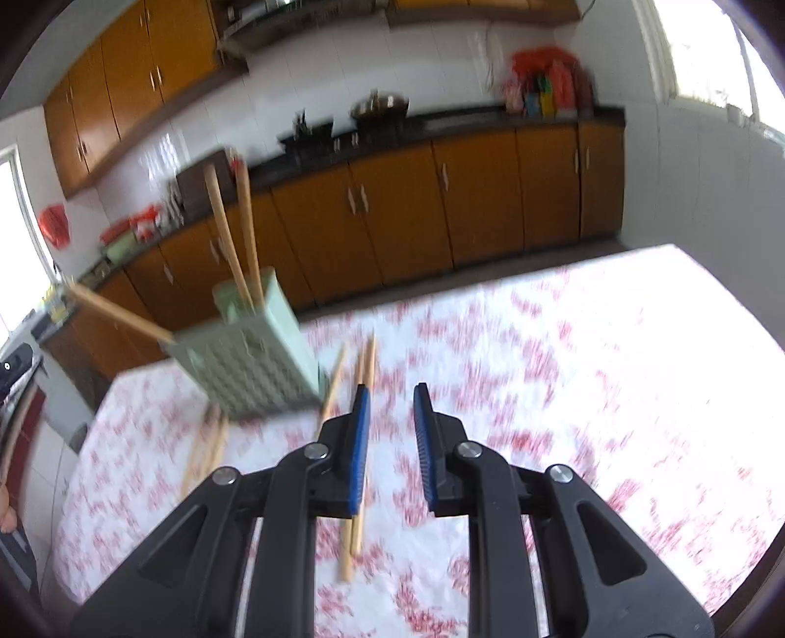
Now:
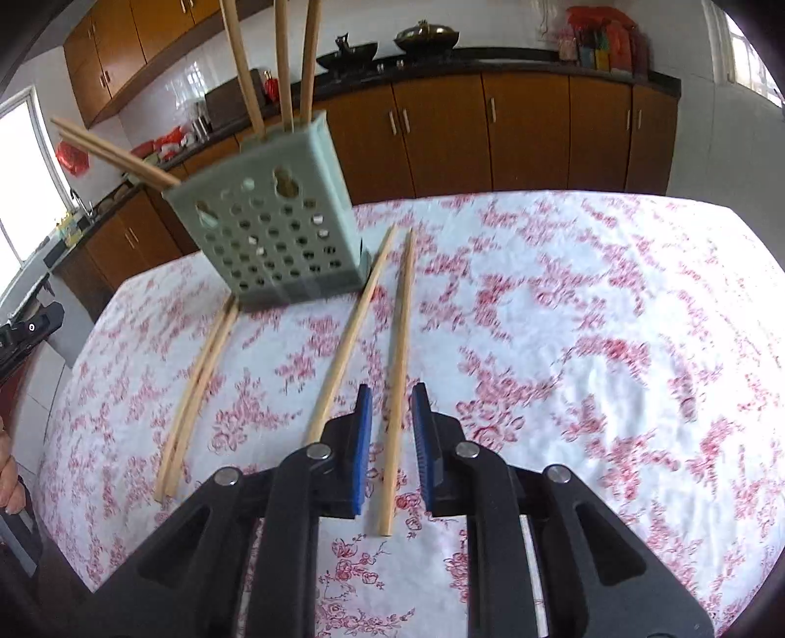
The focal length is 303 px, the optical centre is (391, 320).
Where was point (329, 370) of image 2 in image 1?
hidden
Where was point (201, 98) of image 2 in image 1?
[173, 178]
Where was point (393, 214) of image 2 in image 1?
[345, 330]
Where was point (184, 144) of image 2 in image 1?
[159, 223]
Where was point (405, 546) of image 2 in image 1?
[365, 587]
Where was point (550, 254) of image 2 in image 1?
[472, 360]
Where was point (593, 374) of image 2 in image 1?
hidden
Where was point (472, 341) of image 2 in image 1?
[404, 446]
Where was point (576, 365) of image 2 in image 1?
hidden
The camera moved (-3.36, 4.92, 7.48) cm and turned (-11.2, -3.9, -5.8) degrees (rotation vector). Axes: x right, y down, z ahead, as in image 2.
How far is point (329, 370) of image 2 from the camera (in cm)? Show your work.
Same point in image 1: hidden, so can't triangulate
Depth by eye: about 20.4 cm
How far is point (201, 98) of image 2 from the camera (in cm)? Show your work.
Same point in image 1: (173, 178)
Lens distortion: too large to triangulate
Depth by eye: about 127.4 cm
